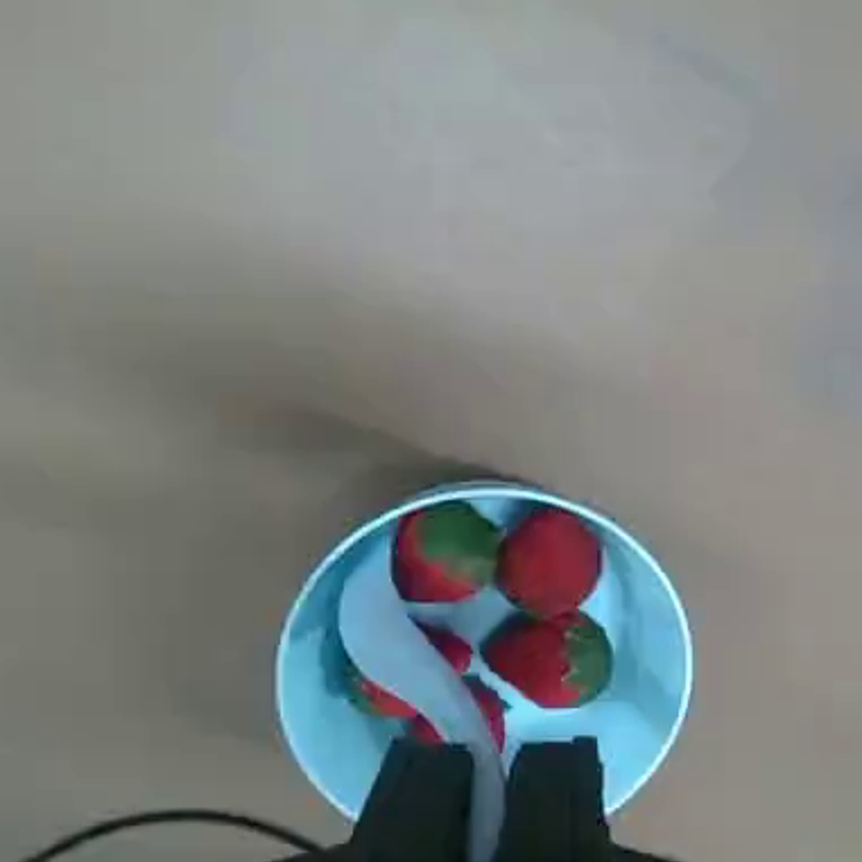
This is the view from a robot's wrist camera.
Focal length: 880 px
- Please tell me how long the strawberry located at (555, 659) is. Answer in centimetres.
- About 3.9 cm.
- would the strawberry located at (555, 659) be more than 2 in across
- no
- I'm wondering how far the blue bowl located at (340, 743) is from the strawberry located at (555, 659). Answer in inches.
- ~2.7 in
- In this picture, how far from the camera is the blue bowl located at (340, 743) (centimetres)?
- 26.3 cm, roughly.
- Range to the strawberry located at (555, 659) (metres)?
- 0.267 m or so.
